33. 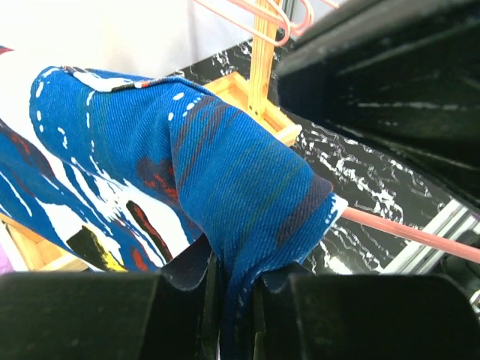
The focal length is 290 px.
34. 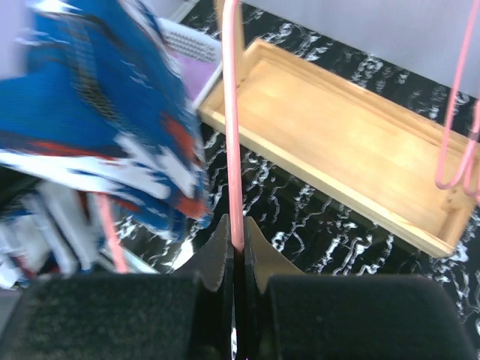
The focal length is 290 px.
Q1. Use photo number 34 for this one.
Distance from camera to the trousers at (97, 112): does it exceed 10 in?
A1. Nope.

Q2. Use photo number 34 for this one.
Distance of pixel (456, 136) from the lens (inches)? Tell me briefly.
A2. The depth at pixel (456, 136) is 23.2 in.

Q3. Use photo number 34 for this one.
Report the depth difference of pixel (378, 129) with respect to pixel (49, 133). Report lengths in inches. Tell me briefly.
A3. Relative to pixel (49, 133), pixel (378, 129) is further back by 19.5 in.

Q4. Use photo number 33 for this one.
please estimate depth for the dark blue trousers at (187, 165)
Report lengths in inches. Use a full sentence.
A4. By my estimate, the dark blue trousers at (187, 165) are 4.1 in from the camera.

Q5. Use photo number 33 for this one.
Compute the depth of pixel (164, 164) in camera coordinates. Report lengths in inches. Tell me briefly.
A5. Measured from the camera, pixel (164, 164) is 4.5 in away.

